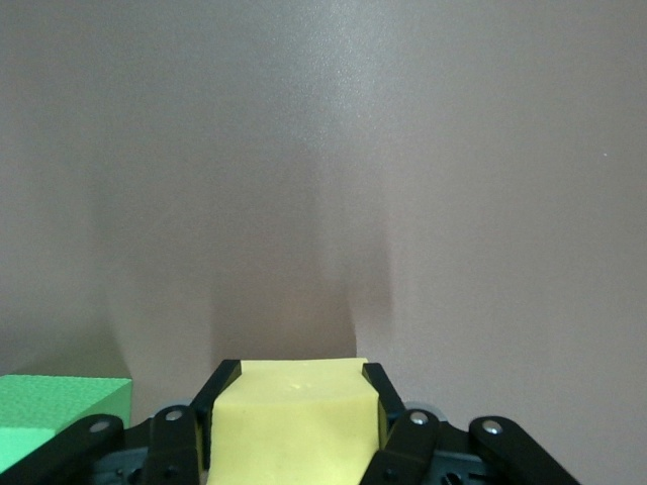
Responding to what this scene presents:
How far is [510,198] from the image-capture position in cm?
20.7

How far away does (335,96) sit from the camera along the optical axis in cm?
20.4

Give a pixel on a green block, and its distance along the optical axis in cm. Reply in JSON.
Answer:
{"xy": [56, 414], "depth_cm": 14.4}

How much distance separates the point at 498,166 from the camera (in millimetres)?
208

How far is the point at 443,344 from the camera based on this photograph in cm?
20.1

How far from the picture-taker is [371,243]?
201mm

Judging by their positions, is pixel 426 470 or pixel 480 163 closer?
pixel 426 470

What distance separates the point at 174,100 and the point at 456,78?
0.488ft

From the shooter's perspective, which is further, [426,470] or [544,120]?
[544,120]

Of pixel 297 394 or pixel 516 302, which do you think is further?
pixel 516 302

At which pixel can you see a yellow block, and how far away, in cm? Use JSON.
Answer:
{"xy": [292, 418], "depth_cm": 12.4}

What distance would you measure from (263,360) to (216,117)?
0.410 feet

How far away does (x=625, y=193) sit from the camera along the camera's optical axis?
211 mm

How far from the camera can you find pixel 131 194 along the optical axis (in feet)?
0.64

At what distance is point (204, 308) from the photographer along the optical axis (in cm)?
19.4

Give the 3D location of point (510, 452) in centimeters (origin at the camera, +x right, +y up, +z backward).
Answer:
(4.6, -5.1, -9.7)

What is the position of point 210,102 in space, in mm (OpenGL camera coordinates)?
(-59, 74, -200)

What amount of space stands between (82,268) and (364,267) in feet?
0.46

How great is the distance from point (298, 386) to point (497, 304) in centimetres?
11.8
